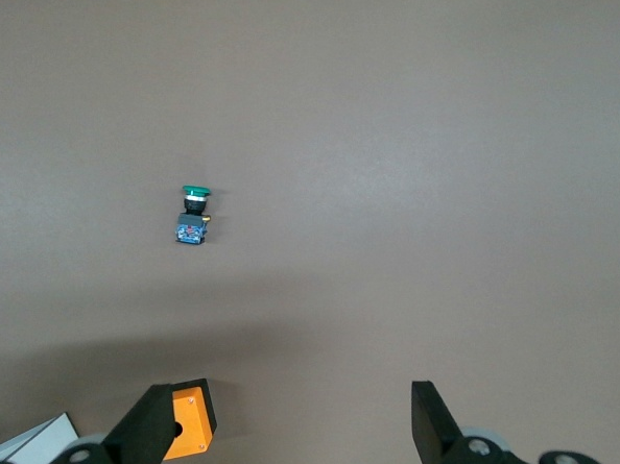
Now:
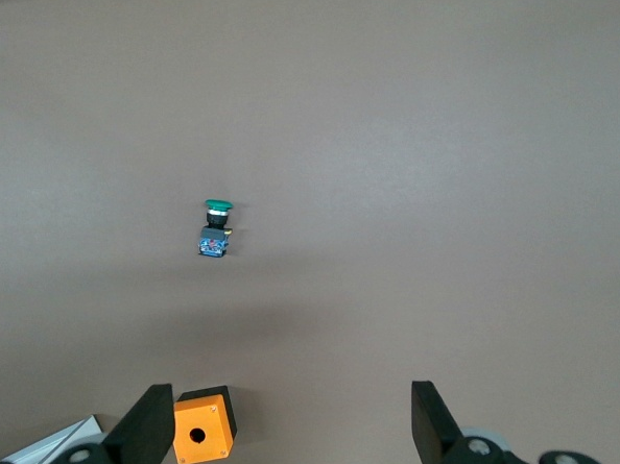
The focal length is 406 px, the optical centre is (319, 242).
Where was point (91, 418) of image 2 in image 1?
[62, 415]
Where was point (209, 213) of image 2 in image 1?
[186, 199]
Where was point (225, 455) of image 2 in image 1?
[204, 449]
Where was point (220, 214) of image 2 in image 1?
[198, 199]
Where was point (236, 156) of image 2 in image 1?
[214, 142]
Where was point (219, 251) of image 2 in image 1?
[197, 238]
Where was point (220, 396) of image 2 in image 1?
[199, 389]
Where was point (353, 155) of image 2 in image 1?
[333, 140]
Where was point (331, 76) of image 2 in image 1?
[310, 60]
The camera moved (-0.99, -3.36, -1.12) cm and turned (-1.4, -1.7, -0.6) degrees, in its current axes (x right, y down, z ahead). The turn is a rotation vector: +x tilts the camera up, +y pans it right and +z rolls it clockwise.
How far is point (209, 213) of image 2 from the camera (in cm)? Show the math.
In image 1: (186, 199)
Lens distortion: small
Corrected for the turn = (186, 199) rotated by (1.4, 1.7, 0.6) degrees = (199, 188)
Disparity in y = 188 - 213 = -25 px
Pixels from centre = 188 - 242 = -54 px
Depth = (focal length * move down - pixels from centre * move ahead) / disparity = (406 * (-3.36) - (-54) * (-1.12)) / (-25) = (-1364.16 - 60.48) / (-25) = -1424.64 / (-25) = 57.0 cm
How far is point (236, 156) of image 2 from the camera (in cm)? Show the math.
In image 1: (214, 142)
Lens distortion: small
Corrected for the turn = (214, 142) rotated by (1.4, 1.7, 0.6) degrees = (227, 131)
Disparity in y = 131 - 156 = -25 px
Pixels from centre = 131 - 242 = -111 px
Depth = (focal length * move down - pixels from centre * move ahead) / disparity = (406 * (-3.36) - (-111) * (-1.12)) / (-25) = (-1364.16 - 124.32) / (-25) = -1488.48 / (-25) = 59.5 cm
